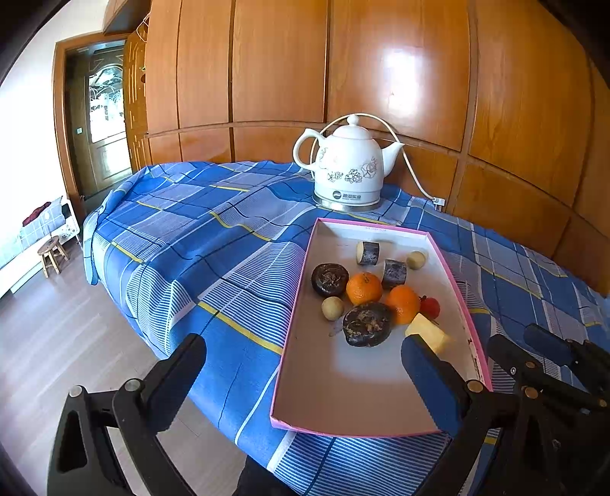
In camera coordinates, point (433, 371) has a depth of 7.3 cm.
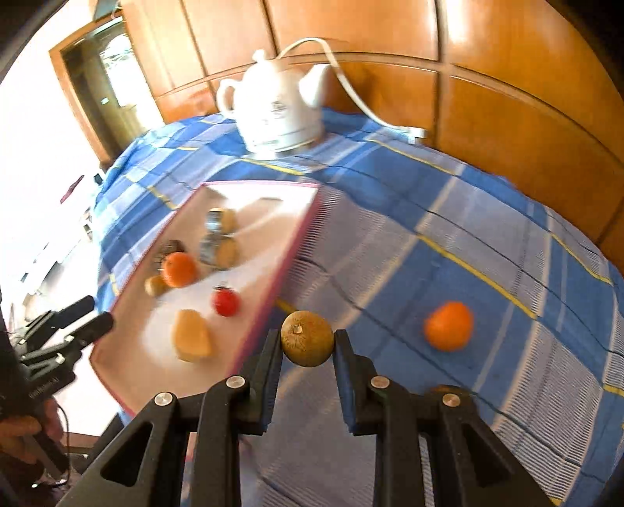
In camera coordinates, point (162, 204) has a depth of 36.6 cm.
